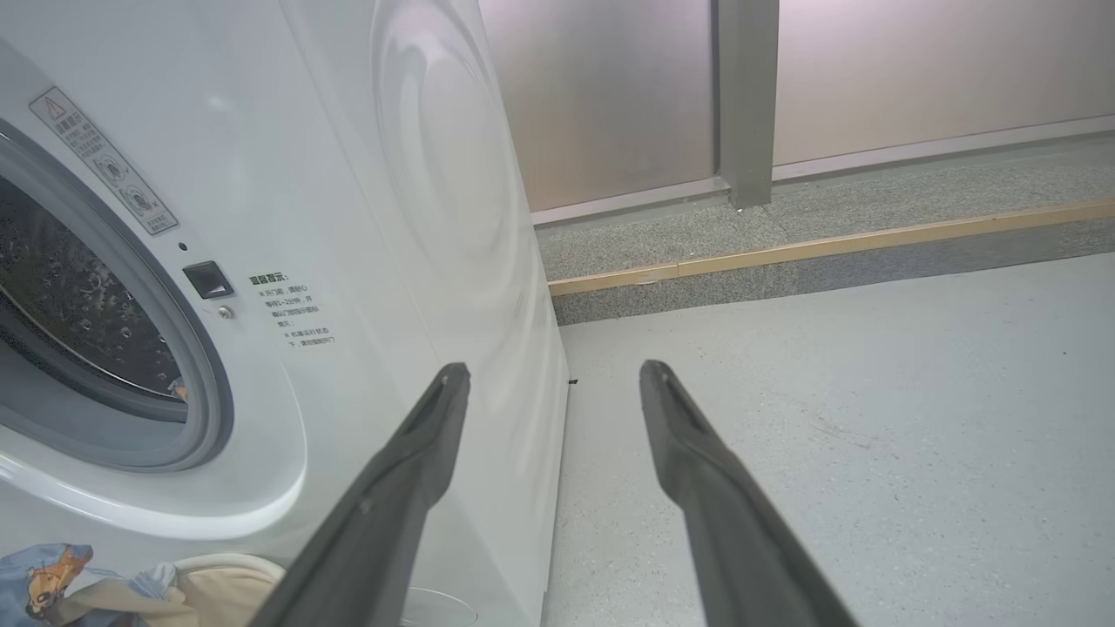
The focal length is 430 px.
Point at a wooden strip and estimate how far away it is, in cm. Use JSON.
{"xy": [827, 246], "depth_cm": 85.6}
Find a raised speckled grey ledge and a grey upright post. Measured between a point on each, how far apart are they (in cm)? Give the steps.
Raised speckled grey ledge: at (872, 197), depth ≈ 95.8 cm
Grey upright post: at (746, 96), depth ≈ 91.9 cm
Difference across the image ≈ 37.2 cm
Depth difference = 95.8 - 91.9 = 3.9 cm
Distance = √(difference across the image² + depth difference²) = √(37.2² + 3.9²) = 37.4 cm
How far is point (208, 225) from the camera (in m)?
0.21
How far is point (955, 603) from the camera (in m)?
0.41
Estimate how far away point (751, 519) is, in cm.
6.6
